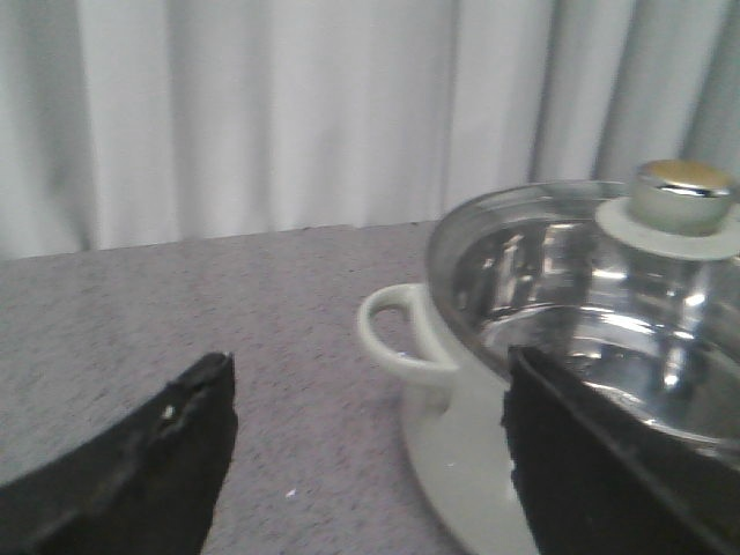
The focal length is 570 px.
> displacement to the round metal knob, fingertip origin, gripper axes
Give it in centimeters. Roughly is fine. Answer in a sentence.
Shift 15 centimeters to the right, 0 centimeters up and 16 centimeters forward.
> left/right distance from the fingertips to the pot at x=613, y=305
Give it in centimeters. Roughly is fine. Tell me briefly.
Just about 18 centimeters to the right.
> Would moving the gripper 70 centimeters in its pointing direction leave it still before the pot? Answer yes or no.
no
